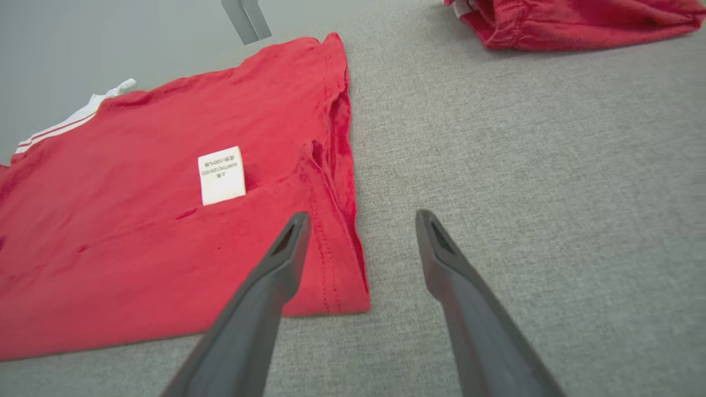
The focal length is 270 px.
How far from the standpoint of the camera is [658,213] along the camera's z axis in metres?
0.11

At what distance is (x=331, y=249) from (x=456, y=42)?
20.0 cm

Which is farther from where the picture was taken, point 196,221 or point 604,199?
point 196,221

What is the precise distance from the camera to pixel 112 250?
166mm

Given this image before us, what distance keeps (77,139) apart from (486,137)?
38.0cm

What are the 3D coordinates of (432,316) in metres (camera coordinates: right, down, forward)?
(0.032, 0.050, 0.111)

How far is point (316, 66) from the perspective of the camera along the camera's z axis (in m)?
0.23

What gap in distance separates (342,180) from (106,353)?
0.16 metres

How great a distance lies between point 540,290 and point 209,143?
0.748 feet

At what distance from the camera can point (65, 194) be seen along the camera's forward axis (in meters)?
0.22

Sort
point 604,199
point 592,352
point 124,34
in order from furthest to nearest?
point 124,34
point 604,199
point 592,352

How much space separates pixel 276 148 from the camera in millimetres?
186

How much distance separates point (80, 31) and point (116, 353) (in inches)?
33.09

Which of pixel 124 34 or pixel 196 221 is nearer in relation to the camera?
pixel 196 221

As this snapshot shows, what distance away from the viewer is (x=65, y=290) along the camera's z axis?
15.6 cm

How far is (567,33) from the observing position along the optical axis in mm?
170

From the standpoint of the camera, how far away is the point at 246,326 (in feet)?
0.21

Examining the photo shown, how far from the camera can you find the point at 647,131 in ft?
0.44

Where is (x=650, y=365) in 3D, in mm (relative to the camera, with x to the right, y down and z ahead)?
(102, 58, 87)

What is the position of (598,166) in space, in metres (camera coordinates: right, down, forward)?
(0.118, -0.014, 0.129)

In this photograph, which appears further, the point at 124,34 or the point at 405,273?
the point at 124,34

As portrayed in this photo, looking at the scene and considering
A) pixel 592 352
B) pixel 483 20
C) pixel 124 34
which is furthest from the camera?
pixel 124 34

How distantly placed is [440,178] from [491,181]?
0.97 inches
